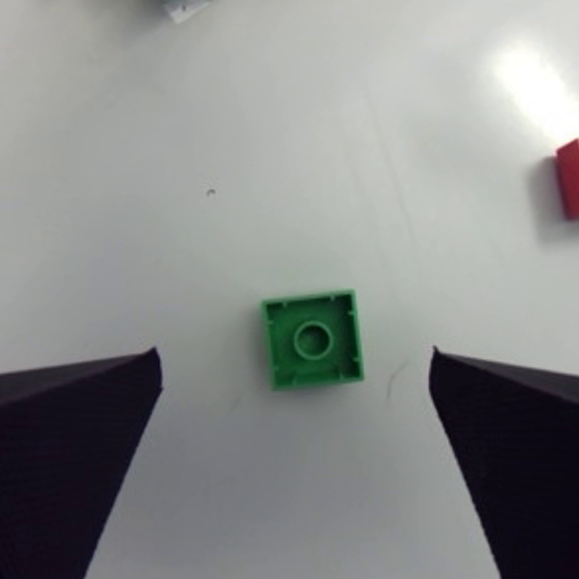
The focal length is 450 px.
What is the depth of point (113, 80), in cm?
18.3
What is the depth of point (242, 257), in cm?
17.4
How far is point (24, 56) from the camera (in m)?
0.19
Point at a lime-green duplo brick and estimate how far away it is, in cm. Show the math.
Location: (309, 321)
Edges: (267, 345), (357, 334)
Size in the image = √((357 − 267)² + (345 − 334)²) = 91 px
Actual size ≈ 3.2 cm
Depth = focal length × actual size / size in the image = 450 × 3.2 / 91 = 15.8 cm
